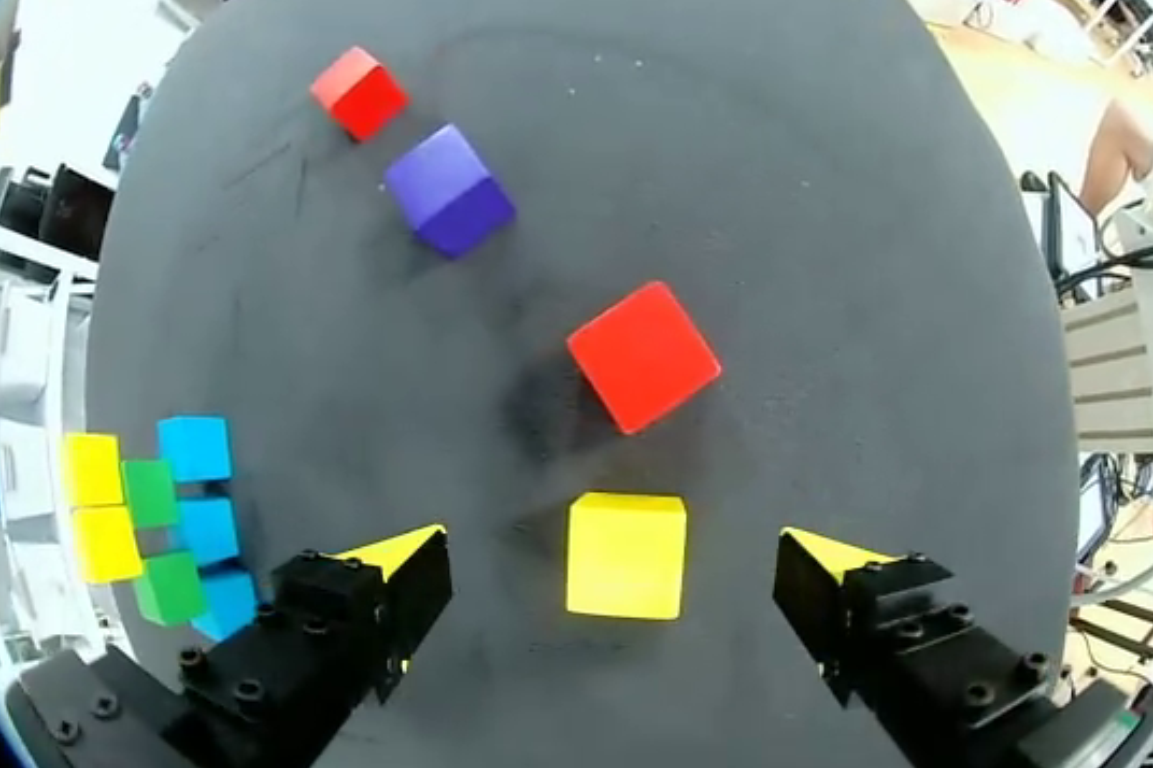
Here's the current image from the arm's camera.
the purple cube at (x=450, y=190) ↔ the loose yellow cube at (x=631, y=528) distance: 4 inches.
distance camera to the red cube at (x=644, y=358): 4 inches.
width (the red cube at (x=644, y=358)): 1 inch.
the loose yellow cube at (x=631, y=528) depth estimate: 4 inches.
